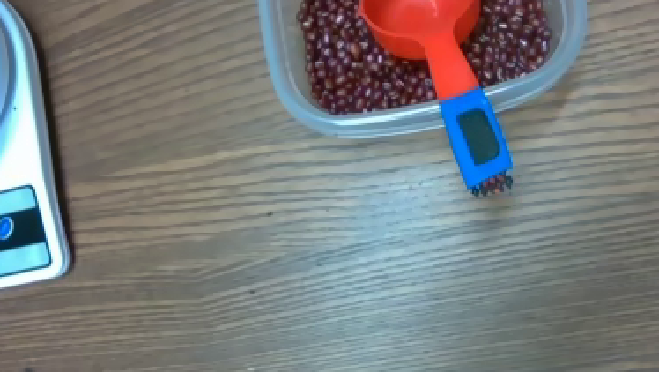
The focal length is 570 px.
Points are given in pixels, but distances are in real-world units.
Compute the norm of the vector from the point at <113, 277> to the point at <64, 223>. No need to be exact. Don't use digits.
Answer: Two inches.
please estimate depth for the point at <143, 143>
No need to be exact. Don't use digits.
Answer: Sixteen inches.
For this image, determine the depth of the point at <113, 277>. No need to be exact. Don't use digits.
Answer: Sixteen inches.
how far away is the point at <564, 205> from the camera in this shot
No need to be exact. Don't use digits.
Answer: Thirteen inches.
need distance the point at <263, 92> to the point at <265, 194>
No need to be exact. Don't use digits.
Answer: Three inches.
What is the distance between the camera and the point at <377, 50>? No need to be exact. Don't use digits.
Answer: Thirteen inches.
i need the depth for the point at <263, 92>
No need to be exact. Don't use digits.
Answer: Fifteen inches.
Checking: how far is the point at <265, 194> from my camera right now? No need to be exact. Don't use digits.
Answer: Fifteen inches.
